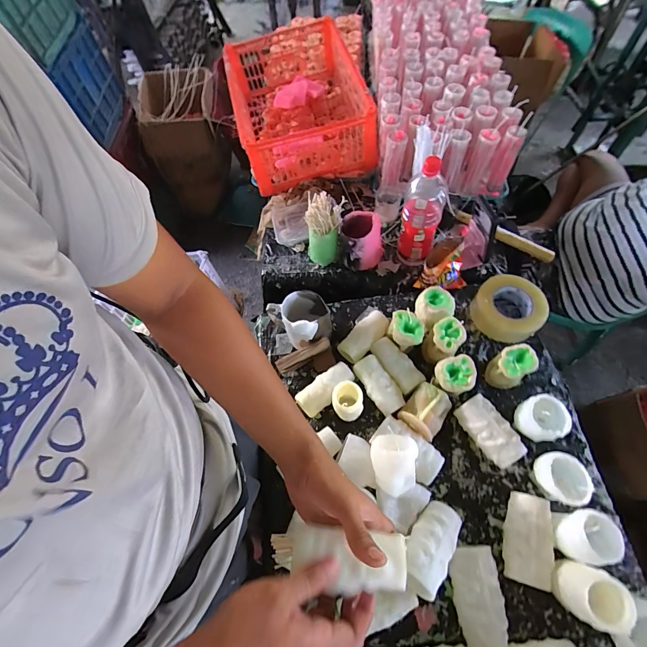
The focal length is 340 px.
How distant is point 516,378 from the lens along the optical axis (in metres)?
0.589

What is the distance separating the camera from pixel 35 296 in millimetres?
196

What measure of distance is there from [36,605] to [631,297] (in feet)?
3.895

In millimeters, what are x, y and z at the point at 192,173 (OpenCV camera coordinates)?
(-606, -692, 1614)

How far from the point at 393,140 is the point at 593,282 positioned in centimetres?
64.9

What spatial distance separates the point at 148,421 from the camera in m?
0.273

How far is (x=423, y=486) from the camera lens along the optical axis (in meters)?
0.561

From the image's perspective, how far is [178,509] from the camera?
0.297 meters

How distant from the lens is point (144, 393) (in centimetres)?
29.1

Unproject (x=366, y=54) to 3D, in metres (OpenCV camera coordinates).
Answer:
(0.147, -0.922, 1.185)

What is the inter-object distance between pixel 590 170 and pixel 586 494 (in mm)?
1058

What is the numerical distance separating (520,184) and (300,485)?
147.3 cm

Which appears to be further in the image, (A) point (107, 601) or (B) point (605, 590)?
(B) point (605, 590)

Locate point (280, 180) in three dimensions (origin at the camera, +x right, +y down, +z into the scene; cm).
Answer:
(-10.7, -36.3, 87.8)

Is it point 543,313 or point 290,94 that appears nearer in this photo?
point 543,313

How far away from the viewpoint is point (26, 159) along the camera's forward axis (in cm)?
19.5

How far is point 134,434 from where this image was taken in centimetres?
26.1

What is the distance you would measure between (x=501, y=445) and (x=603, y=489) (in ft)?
0.611

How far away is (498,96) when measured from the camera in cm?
83.6

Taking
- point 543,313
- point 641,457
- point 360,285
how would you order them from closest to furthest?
point 543,313 < point 360,285 < point 641,457

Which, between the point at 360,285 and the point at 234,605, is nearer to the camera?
the point at 234,605

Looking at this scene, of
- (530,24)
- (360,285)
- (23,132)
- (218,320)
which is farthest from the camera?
(530,24)

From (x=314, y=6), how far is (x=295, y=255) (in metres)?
1.872
